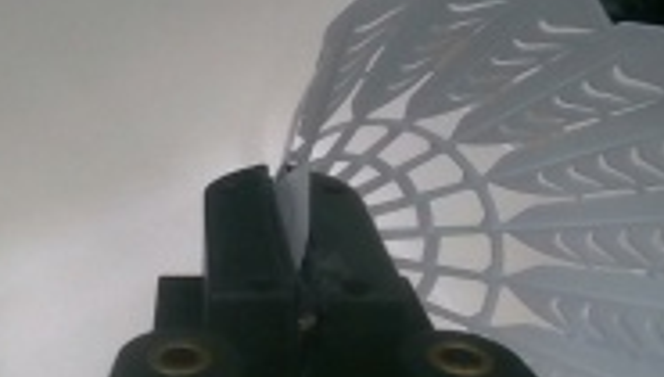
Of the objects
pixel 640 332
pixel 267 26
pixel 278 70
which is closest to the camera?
pixel 640 332

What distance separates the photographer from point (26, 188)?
0.312 meters

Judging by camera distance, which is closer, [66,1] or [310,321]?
[310,321]

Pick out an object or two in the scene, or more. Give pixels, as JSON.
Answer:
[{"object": "white shuttlecock", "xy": [529, 249]}]

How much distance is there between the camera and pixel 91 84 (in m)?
0.297

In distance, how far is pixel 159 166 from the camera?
1.178 feet

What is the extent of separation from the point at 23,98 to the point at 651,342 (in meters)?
0.219

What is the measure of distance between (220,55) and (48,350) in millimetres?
145

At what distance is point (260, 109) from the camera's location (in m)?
0.378

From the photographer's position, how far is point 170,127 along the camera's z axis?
34.8cm

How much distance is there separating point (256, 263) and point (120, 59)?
9.15 inches

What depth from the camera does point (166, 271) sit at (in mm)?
340

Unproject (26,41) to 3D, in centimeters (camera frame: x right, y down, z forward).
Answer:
(-10.7, -5.2, 26.1)

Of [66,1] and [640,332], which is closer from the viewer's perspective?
[640,332]

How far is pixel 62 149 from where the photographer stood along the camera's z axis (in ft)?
1.018

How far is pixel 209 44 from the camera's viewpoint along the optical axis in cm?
32.8

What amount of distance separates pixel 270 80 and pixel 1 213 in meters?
0.138

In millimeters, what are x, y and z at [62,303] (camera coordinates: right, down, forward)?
(-115, 49, 321)
